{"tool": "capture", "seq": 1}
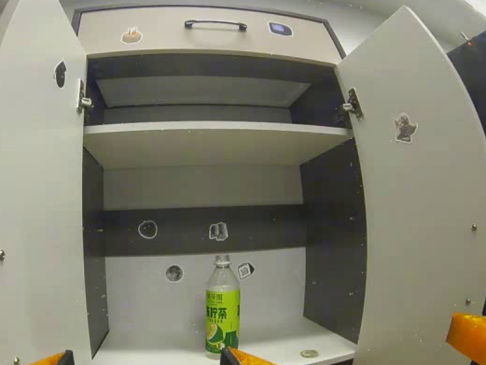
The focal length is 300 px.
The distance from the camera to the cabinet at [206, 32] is 41.2 cm.
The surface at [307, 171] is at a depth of 65.8 cm.
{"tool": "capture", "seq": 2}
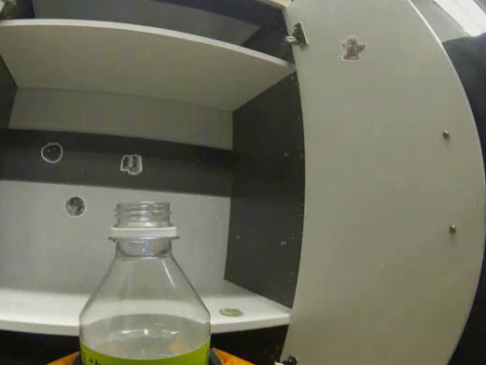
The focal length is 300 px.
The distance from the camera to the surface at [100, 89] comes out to 53.3 cm.
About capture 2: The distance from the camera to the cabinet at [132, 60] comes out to 45.3 cm.
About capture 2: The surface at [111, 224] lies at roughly 51.2 cm from the camera.
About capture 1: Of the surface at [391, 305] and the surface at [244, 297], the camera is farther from the surface at [244, 297].
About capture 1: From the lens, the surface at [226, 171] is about 63.1 cm away.
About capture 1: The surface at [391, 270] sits 38.0 cm from the camera.
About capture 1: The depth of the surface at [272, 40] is 44.2 cm.
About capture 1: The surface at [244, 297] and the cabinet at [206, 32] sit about 56.7 cm from each other.
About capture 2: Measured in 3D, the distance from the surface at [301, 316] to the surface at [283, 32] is 53.8 cm.
